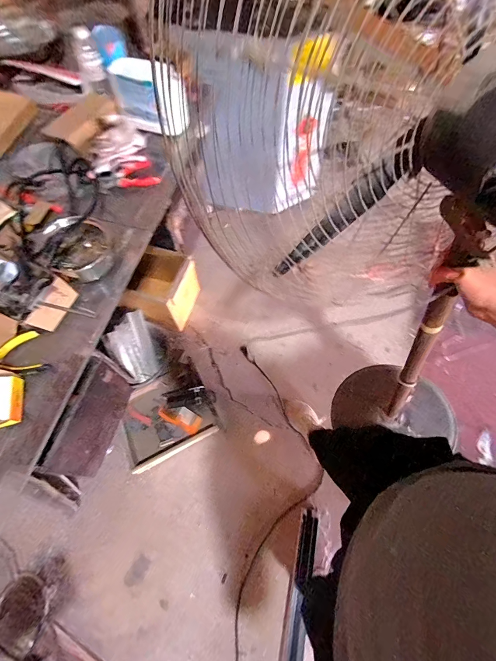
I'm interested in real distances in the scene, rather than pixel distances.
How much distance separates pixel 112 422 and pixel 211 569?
70.3 cm

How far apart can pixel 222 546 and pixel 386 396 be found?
90.7cm

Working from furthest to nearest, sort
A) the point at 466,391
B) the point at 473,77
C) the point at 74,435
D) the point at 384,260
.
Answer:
the point at 466,391, the point at 74,435, the point at 384,260, the point at 473,77

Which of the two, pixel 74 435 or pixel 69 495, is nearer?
pixel 74 435

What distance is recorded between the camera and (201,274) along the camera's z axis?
155.7 cm

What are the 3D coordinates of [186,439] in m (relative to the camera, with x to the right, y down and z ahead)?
(-0.276, 0.486, 1.381)

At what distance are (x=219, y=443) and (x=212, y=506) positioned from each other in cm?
25.4

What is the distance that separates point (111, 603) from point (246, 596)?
521mm

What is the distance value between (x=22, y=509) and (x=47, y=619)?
416mm

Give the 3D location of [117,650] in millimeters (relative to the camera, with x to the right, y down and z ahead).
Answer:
(-475, 1169, 1131)

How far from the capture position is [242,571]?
4.091 ft

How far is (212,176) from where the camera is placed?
1.410 m

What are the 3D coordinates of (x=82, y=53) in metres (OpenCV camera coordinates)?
(-0.501, -0.836, 0.935)

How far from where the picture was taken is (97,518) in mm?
1277

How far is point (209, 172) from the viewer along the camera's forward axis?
139.5 centimetres

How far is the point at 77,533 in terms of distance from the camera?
48.80 inches

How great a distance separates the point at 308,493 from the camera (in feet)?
4.431

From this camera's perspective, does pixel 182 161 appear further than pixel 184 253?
No

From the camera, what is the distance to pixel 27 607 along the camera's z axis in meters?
1.145

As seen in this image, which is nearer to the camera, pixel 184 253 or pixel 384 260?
pixel 384 260

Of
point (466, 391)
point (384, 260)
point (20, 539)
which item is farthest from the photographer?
point (466, 391)

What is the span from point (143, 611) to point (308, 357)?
1243 mm

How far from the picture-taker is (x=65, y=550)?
1.211 m
